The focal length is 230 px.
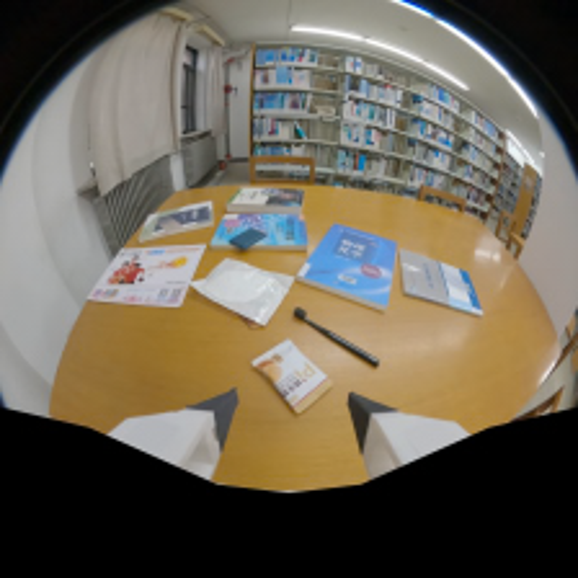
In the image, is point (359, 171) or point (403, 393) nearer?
point (403, 393)

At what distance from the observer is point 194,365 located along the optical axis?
1.107 feet

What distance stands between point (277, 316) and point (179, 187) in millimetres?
3077

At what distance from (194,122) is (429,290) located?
434.6cm

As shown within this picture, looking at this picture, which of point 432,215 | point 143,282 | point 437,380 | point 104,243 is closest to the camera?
point 437,380

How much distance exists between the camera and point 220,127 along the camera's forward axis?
3.34 meters

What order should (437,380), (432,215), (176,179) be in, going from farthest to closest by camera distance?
(176,179), (432,215), (437,380)

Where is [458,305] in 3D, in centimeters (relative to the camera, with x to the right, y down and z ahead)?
(42.3, 3.8, 44.7)

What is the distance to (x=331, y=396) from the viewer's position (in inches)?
12.31

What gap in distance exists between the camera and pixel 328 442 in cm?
26.0

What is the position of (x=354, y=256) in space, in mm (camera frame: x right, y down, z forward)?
(166, -85, 549)

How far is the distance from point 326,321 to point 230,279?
22.0 cm

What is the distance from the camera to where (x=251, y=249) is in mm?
576

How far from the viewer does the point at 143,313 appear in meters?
0.41

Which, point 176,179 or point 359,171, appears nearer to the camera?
point 359,171

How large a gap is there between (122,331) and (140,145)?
6.010 feet

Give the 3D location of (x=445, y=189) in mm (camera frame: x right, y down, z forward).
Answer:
(2202, -1428, 2362)

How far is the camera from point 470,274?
0.55 m

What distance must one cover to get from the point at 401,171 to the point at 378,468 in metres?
3.17

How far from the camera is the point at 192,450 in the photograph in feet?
0.21

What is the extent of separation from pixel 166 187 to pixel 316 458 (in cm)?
262.6

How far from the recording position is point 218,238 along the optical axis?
1.924 feet
